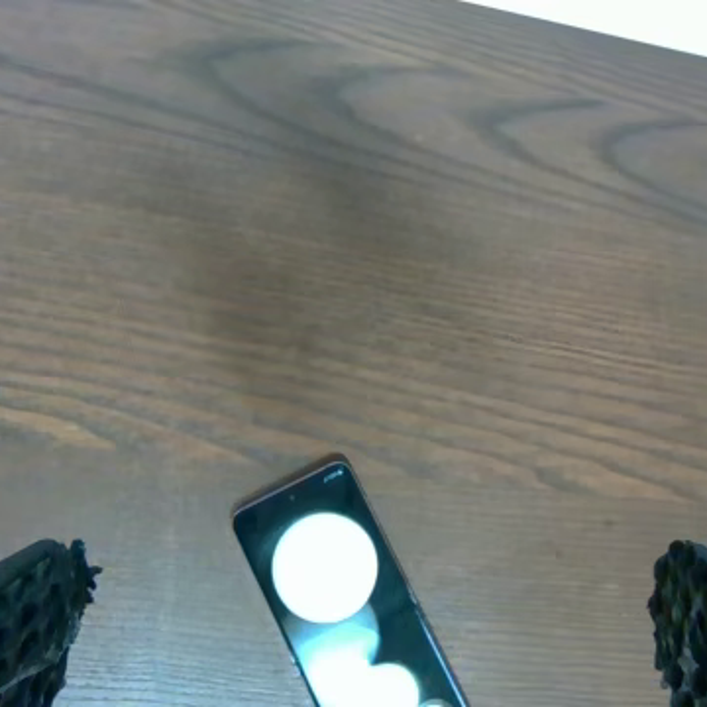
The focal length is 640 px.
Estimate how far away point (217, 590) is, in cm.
33.1
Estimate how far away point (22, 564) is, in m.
0.09
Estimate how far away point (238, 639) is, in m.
0.33
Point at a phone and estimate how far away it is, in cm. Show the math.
Pixel: (352, 621)
Edges: (285, 637), (404, 577)
Size in pixels = sqrt((404 - 285)**2 + (637 - 577)**2) = 133 px
Real size ~ 7.0 cm
Distance = focal length * real size / size in pixels = 640 * 7.0 / 133 = 33.7 cm
